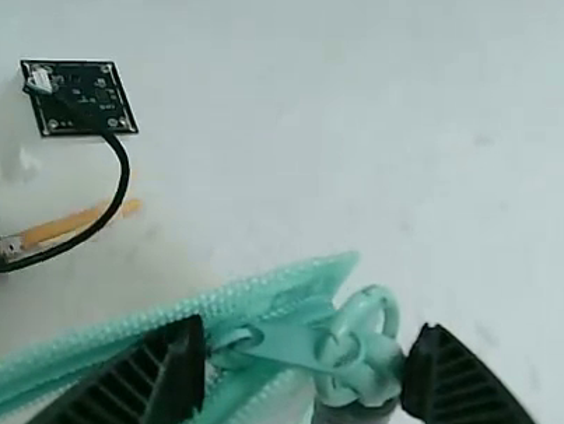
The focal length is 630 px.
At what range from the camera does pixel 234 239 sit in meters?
0.38

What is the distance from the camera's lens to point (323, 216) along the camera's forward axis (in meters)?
0.39

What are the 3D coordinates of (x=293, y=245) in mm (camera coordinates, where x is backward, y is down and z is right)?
(-379, 20, 7)

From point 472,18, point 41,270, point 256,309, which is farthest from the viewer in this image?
point 472,18

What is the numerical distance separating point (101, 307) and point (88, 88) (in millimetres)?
143

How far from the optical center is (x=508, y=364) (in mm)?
361

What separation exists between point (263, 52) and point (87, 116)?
0.13m

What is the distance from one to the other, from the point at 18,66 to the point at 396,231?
0.860 feet

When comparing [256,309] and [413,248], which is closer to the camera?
[256,309]

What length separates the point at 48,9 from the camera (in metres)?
0.42

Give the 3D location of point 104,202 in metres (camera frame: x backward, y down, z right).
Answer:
(-0.377, -0.006, -0.108)

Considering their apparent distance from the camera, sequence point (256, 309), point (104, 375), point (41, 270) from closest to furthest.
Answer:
point (104, 375)
point (256, 309)
point (41, 270)

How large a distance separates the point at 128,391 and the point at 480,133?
370 millimetres

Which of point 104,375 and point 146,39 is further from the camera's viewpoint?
point 146,39

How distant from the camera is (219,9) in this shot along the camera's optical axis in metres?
0.45

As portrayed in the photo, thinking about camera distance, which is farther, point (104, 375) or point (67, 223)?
point (67, 223)

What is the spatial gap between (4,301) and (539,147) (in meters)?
0.35

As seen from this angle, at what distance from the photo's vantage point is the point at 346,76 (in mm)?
438

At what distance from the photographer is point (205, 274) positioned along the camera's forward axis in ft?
1.19

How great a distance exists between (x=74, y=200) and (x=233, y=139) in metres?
0.11

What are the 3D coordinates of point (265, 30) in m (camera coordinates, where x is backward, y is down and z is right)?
(-0.445, -0.126, -0.012)

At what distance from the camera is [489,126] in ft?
1.42

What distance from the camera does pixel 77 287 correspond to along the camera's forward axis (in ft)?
1.16
